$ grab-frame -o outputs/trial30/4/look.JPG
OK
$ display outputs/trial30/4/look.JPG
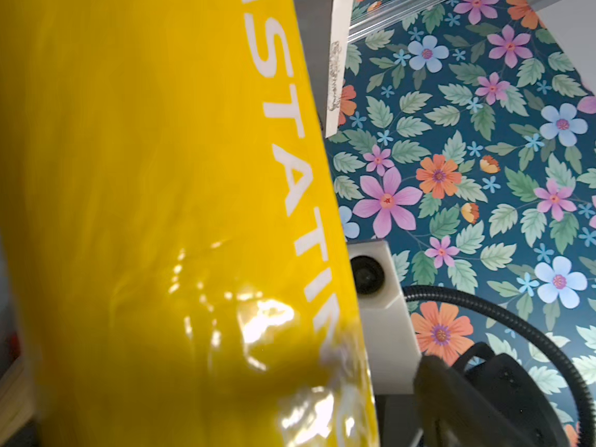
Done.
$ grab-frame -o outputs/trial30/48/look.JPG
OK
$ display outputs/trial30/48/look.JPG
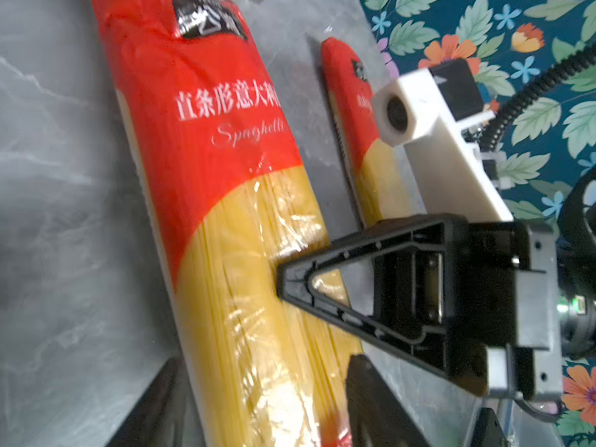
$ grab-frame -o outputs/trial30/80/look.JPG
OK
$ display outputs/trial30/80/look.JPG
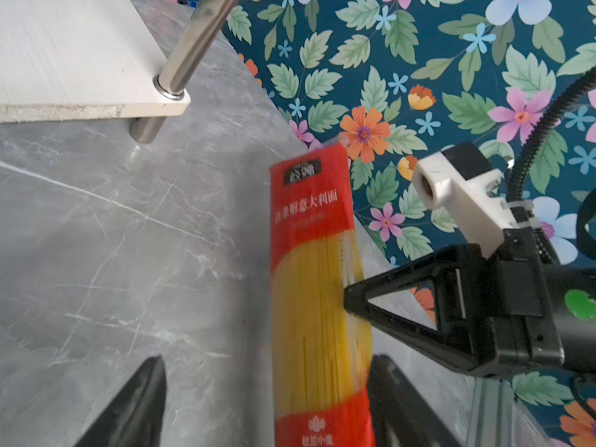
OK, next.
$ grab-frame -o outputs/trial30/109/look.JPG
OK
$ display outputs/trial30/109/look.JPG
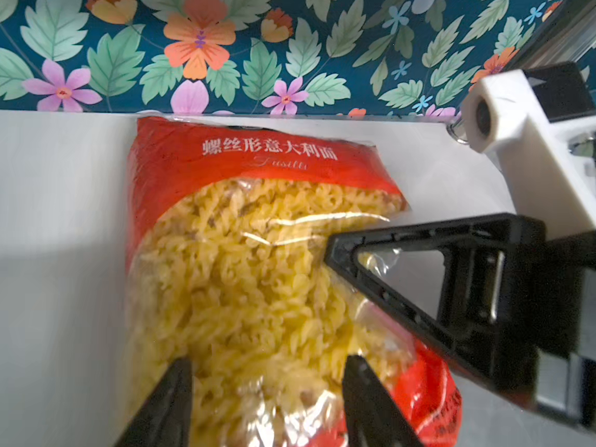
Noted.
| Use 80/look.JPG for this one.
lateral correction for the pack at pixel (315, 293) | right |
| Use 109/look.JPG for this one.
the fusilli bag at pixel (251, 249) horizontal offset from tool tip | left: 0.8 centimetres |
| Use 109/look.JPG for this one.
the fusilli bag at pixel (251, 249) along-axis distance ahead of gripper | 6.3 centimetres |
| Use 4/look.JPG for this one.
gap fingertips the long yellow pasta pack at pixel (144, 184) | 6.5 centimetres |
